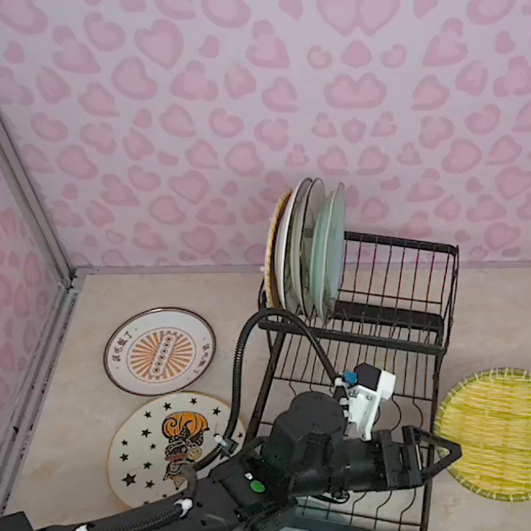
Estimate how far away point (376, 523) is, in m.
0.871
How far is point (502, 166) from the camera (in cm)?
109.2
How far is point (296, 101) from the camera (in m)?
0.996
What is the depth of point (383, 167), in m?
1.090
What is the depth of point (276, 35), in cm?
91.6
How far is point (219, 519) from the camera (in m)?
0.552
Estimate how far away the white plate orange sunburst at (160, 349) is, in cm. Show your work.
Edge pixels: (160, 305), (160, 393)
Actual size ≈ 16.7 cm
Size in pixels = 393 - 305 = 88 px
Focal length ≈ 600 px
Distance from the camera = focal length × actual size / size in pixels = 600 × 16.7 / 88 = 113.9 cm
